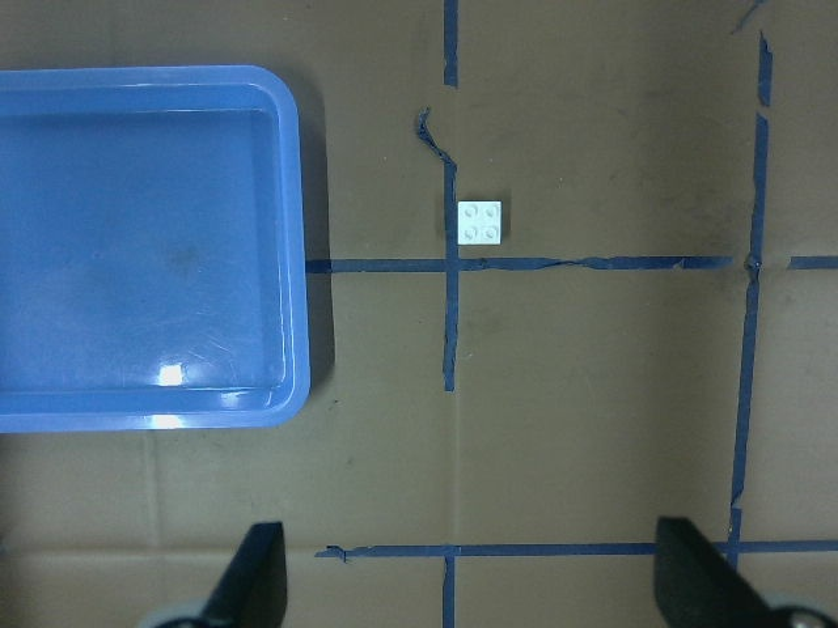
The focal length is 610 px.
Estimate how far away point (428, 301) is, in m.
0.481
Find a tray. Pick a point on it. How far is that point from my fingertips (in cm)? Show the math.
Where the fingertips would meet: pixel (467, 537), depth ≈ 16.0 cm
Tray: pixel (145, 250), depth ≈ 47.3 cm
Forward = object depth - fingertip depth = 47.3 - 16.0 = 31.3 cm
Right of the fingertips ≈ -23.1 cm
Down from the fingertips ≈ -10.6 cm
Total distance = sqrt(forward^2 + right^2 + down^2) = sqrt(31.3^2 + (-23.1)^2 + (-10.6)^2) = 40.3 cm
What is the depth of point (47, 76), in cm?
42.6
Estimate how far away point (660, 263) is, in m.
0.478
